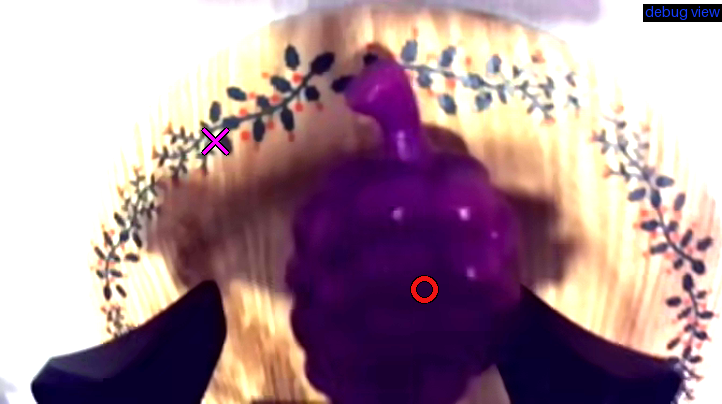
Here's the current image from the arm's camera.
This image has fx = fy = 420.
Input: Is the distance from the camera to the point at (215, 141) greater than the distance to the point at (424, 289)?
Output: Yes.
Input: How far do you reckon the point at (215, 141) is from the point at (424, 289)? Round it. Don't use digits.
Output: Nine centimetres.
